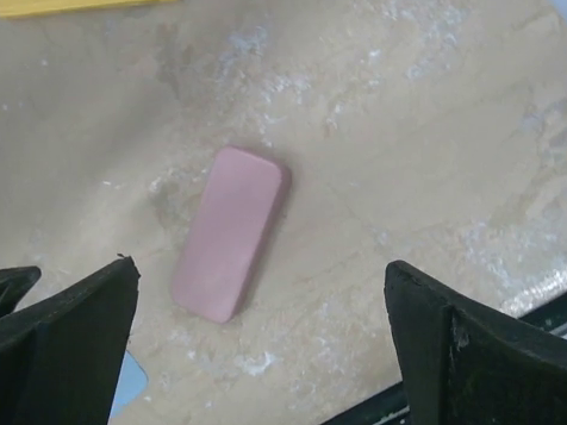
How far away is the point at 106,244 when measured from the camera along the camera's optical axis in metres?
0.495

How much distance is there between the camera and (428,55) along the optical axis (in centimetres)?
40.7

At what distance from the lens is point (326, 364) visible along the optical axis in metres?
0.442

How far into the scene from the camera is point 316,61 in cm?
43.2

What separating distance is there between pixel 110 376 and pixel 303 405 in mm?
360

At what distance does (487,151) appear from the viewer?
39.9cm

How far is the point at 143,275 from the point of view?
48.6 centimetres

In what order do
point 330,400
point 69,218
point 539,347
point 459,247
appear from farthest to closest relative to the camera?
1. point 69,218
2. point 330,400
3. point 459,247
4. point 539,347

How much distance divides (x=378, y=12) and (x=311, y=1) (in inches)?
2.42

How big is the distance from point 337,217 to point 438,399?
323 mm

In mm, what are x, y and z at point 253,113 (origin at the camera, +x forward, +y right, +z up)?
(448, -29, 94)

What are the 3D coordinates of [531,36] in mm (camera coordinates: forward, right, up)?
(386, 201, 143)

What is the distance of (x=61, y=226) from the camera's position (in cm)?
50.8

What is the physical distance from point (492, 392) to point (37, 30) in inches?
22.38

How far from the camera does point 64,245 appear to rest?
1.668ft

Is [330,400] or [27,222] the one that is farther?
[27,222]

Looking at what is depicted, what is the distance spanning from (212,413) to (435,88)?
1.247 feet

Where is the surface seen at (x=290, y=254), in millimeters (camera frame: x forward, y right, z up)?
(446, 6, -40)

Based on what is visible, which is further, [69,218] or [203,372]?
[69,218]

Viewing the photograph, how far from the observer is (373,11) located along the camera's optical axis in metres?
0.417

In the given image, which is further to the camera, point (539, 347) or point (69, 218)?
point (69, 218)

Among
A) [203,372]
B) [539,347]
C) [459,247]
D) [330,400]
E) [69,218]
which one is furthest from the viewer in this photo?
[69,218]

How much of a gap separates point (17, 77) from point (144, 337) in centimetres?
32.3
